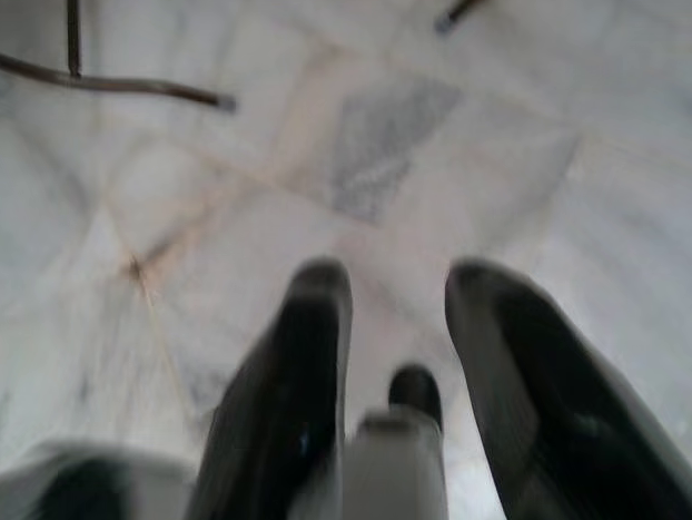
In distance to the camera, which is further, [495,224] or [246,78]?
[246,78]

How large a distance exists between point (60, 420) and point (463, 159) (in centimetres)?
78.4

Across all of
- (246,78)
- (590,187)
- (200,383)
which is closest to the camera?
(590,187)

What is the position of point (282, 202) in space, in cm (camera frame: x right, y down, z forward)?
(-10.3, -9.3, 72.1)

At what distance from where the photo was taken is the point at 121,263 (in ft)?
2.541

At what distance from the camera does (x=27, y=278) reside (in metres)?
0.824

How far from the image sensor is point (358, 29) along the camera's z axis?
0.768 meters

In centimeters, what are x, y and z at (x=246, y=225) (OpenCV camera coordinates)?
(-16.2, -5.6, 72.8)

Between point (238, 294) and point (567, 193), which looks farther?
point (238, 294)

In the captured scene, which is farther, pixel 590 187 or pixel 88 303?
pixel 88 303

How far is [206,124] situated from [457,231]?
1.565 feet

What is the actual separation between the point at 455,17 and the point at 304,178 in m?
0.341

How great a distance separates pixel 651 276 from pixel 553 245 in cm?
12.6

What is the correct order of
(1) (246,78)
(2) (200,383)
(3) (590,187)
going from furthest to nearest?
1. (1) (246,78)
2. (2) (200,383)
3. (3) (590,187)

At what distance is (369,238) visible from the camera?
2.235ft

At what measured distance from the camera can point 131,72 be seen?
84.2 cm

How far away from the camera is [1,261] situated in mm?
844

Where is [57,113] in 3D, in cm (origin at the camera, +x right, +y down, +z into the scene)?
(-56.1, -28.5, 86.2)

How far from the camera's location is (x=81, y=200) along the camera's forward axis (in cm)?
82.4

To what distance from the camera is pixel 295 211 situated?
0.713 metres

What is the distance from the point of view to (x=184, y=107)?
0.810m

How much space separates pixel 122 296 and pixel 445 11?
0.716 m

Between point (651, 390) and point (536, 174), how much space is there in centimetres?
31.7
